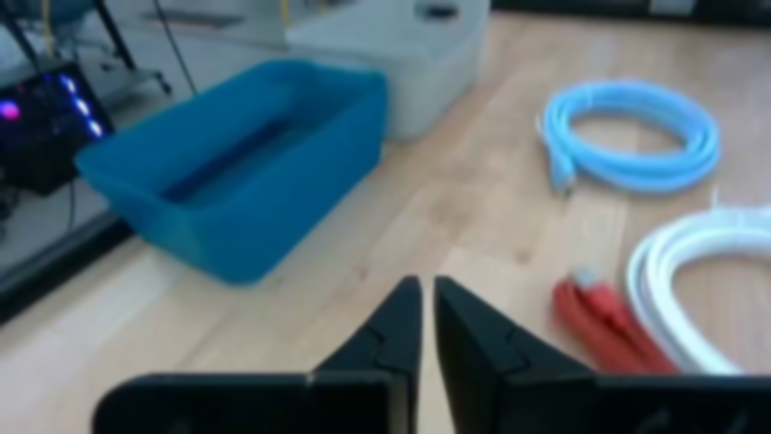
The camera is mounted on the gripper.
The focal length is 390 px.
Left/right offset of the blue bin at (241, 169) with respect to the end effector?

left 135 millimetres

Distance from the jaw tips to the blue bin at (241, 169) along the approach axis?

approx. 227 millimetres

